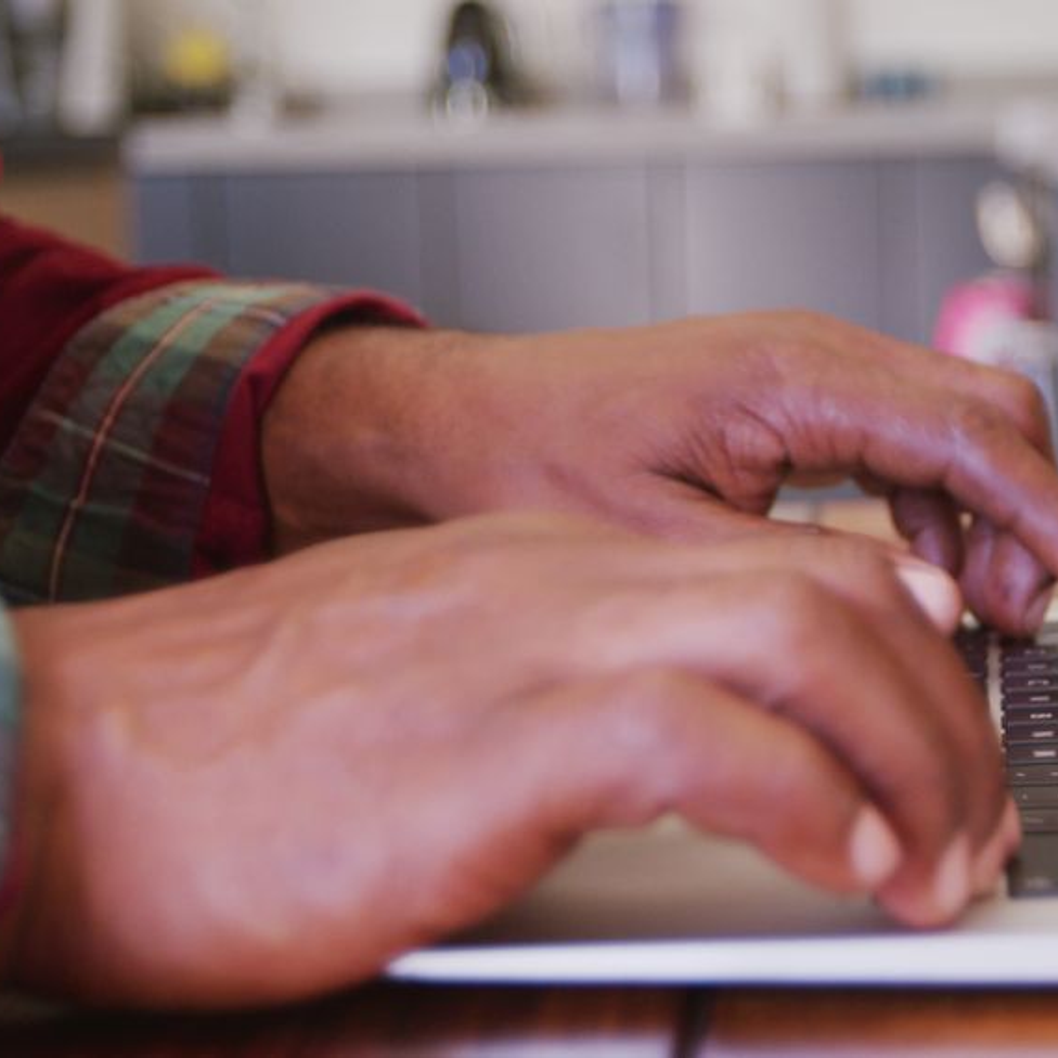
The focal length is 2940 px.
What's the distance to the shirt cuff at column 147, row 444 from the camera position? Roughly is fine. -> 70 centimetres
